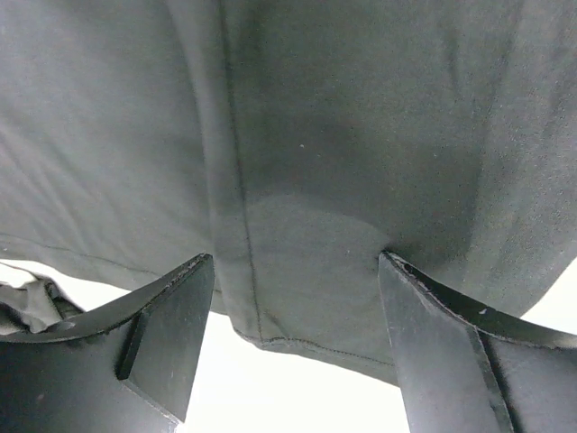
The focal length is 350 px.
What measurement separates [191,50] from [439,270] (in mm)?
117

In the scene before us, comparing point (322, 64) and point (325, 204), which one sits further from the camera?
point (325, 204)

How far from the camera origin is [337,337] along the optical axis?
0.609 ft

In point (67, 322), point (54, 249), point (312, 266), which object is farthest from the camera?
point (54, 249)

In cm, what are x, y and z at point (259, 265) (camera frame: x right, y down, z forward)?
(-1.6, 2.3, 16.4)

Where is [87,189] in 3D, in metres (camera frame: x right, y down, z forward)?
(-0.102, -0.014, 0.174)

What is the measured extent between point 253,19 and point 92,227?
160 millimetres

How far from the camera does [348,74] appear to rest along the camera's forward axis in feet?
0.323

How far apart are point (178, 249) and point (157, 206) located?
0.031 metres

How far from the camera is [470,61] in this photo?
8.8 cm

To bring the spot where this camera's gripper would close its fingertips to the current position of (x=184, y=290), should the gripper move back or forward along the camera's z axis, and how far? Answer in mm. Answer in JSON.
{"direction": "back", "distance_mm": 37}

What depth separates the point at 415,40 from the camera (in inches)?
3.46

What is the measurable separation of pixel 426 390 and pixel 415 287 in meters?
0.028

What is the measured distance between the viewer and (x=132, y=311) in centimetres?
8.6

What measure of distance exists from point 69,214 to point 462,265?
201 millimetres

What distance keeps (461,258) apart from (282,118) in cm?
8.3

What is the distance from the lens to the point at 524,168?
3.99 inches

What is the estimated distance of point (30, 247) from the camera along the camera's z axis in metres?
0.242

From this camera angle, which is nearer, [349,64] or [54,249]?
[349,64]

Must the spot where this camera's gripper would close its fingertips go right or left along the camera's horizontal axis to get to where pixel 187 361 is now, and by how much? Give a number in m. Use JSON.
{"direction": "left", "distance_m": 0.036}

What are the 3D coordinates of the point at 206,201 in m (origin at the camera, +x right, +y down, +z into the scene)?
(-0.037, -0.007, 0.153)

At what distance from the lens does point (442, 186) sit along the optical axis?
113 millimetres

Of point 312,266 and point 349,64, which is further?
point 312,266

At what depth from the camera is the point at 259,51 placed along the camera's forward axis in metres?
0.100

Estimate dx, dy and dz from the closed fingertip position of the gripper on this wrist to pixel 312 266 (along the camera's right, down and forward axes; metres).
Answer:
(0.008, 0.003, 0.007)

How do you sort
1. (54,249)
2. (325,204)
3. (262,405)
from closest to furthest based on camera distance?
1. (325,204)
2. (54,249)
3. (262,405)

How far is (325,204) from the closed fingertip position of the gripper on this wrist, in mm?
31
